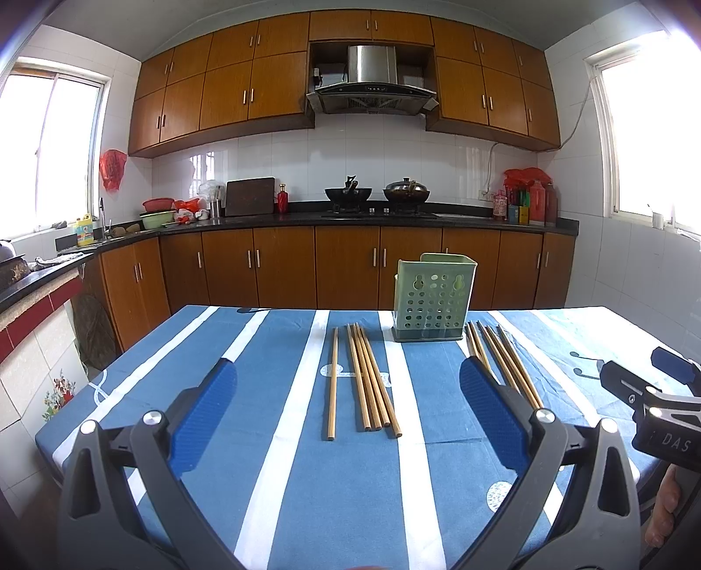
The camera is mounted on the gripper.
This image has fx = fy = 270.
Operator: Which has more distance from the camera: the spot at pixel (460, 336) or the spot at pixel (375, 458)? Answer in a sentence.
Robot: Of the spot at pixel (375, 458) and the spot at pixel (460, 336), the more remote from the camera is the spot at pixel (460, 336).
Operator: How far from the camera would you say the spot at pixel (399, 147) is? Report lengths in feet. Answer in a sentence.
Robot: Looking through the camera, the spot at pixel (399, 147) is about 6.3 feet away.
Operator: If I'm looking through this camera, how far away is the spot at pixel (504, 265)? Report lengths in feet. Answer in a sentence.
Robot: The scene depth at the spot at pixel (504, 265) is 5.2 feet.
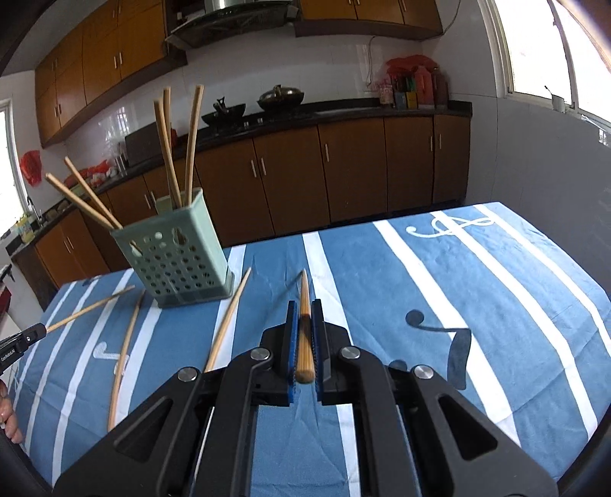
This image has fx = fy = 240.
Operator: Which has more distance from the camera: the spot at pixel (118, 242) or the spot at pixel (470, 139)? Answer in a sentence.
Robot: Of the spot at pixel (470, 139) and the spot at pixel (118, 242), the more remote from the camera is the spot at pixel (470, 139).
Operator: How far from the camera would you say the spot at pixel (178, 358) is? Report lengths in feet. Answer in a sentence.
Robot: Looking through the camera, the spot at pixel (178, 358) is about 0.8 feet away.
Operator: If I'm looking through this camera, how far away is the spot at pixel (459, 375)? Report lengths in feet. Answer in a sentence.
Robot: The scene depth at the spot at pixel (459, 375) is 0.5 feet.
